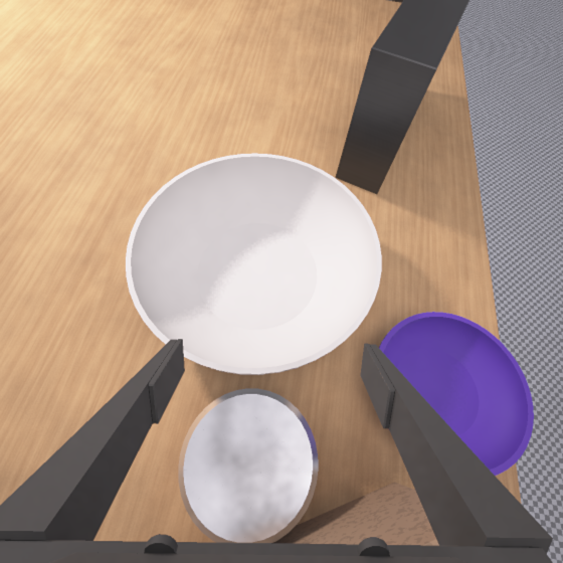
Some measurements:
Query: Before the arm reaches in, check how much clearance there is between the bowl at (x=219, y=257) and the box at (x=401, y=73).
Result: 5 cm
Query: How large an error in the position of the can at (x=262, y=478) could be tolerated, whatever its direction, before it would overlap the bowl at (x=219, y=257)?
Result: 1 cm
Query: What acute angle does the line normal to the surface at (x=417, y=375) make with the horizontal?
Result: 90 degrees
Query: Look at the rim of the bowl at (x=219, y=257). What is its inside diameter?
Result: 18 cm
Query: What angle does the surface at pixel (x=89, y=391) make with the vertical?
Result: 90 degrees
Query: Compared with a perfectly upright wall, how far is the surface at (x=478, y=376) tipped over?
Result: 62 degrees
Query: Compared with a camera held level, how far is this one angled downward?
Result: 64 degrees
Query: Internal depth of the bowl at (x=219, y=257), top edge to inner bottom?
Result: 5 cm
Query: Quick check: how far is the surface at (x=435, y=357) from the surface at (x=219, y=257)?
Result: 20 cm
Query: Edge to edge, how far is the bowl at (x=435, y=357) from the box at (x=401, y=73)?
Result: 14 cm
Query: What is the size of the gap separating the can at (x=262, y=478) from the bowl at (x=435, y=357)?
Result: 5 cm
